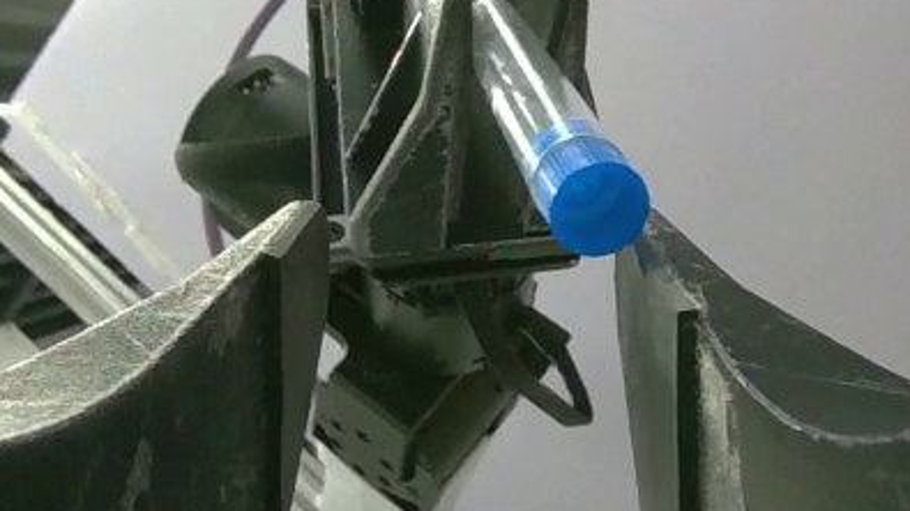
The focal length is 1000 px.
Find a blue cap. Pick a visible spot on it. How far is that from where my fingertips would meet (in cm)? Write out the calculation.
Where the fingertips would meet: at (472, 233), depth ≈ 14.9 cm
Blue cap: at (590, 192), depth ≈ 11.9 cm
Ahead = object depth − fingertip depth = 11.9 − 14.9 = -3.0 cm
Right of the fingertips ≈ 1.5 cm
Down from the fingertips ≈ -0.9 cm
Distance = √(ahead² + right² + down²) = √((-3.0)² + 1.5² + (-0.9)²) = 3.5 cm
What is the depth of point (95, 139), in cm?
78.4
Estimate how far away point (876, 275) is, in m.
0.64
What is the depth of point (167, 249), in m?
0.79
